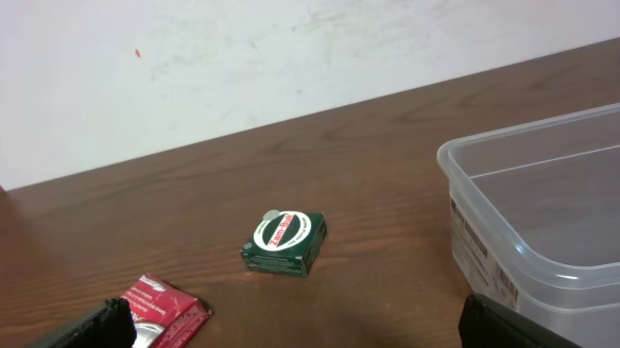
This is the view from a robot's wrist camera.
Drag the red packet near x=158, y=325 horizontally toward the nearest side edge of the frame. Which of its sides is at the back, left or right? right
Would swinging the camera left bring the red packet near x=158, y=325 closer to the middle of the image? yes
